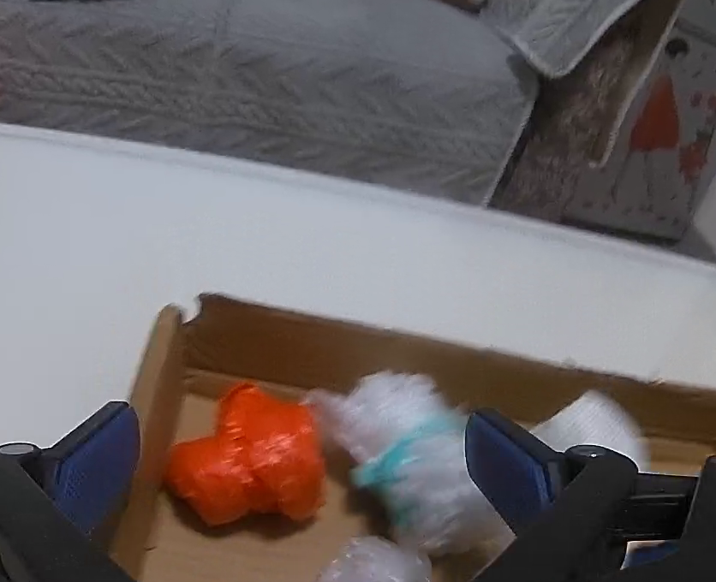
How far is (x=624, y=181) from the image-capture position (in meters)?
1.47

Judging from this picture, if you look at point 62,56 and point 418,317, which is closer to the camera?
point 418,317

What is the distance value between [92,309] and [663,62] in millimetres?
1401

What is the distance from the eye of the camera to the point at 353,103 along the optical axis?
3.432 ft

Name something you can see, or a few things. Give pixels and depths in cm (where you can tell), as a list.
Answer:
- teal tie (408,456)
- shallow cardboard box (480,349)
- clear plastic roll (372,567)
- grey sofa (222,32): 95.6 cm

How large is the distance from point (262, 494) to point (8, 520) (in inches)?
5.09

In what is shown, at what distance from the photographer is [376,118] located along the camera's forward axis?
3.495 ft

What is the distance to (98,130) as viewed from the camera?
3.273ft

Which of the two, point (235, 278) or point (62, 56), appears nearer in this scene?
point (235, 278)

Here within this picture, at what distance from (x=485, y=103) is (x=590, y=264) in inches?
27.98

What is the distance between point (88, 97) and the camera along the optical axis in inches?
37.82

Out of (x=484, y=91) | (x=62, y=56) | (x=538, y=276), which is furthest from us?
(x=484, y=91)

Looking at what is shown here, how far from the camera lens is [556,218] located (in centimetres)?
130.1

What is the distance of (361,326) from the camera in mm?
243

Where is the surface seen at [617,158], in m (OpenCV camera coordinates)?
(0.625, -0.311, 1.426)

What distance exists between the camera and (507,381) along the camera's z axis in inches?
10.21

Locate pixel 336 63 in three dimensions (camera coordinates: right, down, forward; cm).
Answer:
(-3.2, -37.1, 100.4)

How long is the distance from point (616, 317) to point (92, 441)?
1.150 feet
